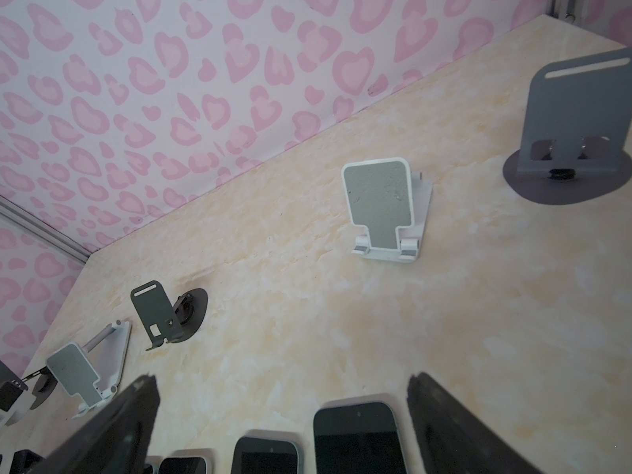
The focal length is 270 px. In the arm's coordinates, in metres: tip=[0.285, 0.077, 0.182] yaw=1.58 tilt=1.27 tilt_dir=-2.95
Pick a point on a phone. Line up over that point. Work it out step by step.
Phone: pixel (358, 446)
Where the gripper would land: (391, 448)
Gap right in the picture ≈ -0.025 m
Gap up in the picture ≈ 0.003 m
Picture right, in the arm's axes = (cos(yaw), sin(yaw)) = (cos(1.58), sin(1.58)) = (-0.009, 1.000)
Picture up, in the arm's axes = (-sin(yaw), cos(yaw)) = (-1.000, -0.009)
Move = gap right * picture right + gap up * picture up = -0.025 * (-0.009, 1.000) + 0.003 * (-1.000, -0.009) = (-0.003, -0.025) m
Target = tip + move = (0.285, 0.077) + (-0.003, -0.025) = (0.282, 0.052) m
Length of the move = sqrt((-0.003)^2 + (-0.025)^2) = 0.025 m
Lined up already (within 0.02 m)? 0.025 >= 0.02, so no
